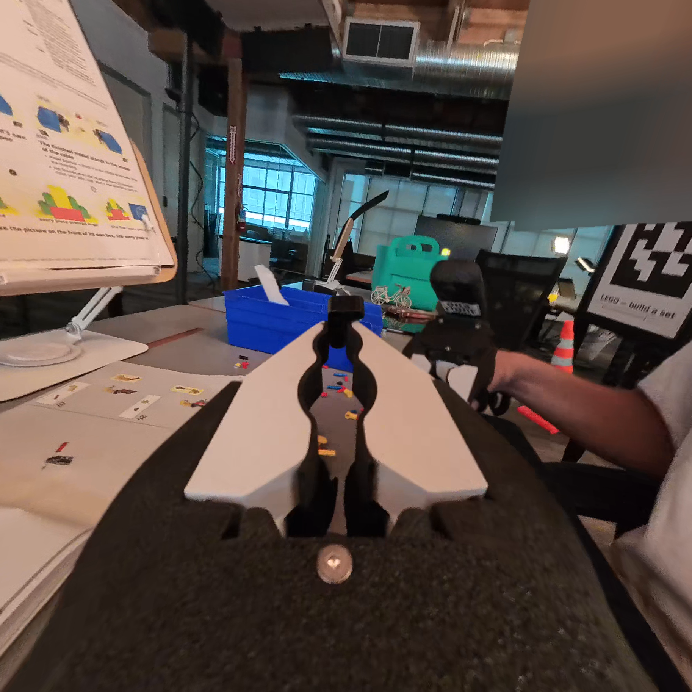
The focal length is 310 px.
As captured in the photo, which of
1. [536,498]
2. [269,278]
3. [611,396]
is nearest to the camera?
[536,498]

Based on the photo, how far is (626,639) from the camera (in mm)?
183

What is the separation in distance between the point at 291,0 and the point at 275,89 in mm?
5628

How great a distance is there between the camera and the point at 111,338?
51.8cm

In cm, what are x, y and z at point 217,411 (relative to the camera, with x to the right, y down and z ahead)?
(-3.5, 1.8, 8.3)

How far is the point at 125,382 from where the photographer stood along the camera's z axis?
394 millimetres

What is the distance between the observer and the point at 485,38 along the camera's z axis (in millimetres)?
3287

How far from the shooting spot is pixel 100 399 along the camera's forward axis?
13.75 inches

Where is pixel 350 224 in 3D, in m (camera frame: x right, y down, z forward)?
(0.020, -0.626, 1.591)

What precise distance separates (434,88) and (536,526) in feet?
13.834

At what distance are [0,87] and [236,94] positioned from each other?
472.1 cm

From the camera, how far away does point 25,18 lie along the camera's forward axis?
1.202 ft

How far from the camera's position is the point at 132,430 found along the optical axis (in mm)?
308

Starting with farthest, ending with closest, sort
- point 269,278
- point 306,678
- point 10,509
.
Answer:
point 269,278
point 10,509
point 306,678

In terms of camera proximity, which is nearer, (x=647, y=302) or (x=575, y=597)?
(x=575, y=597)

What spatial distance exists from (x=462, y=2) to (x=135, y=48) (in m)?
3.853

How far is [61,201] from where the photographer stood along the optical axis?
361mm

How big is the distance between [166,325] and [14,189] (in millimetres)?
344

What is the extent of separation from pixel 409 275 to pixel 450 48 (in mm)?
2900

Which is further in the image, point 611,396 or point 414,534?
point 611,396

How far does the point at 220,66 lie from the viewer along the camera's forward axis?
4.459 metres

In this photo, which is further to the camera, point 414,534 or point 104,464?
point 104,464

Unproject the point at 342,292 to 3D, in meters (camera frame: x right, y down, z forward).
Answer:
(-0.018, -0.261, 1.490)
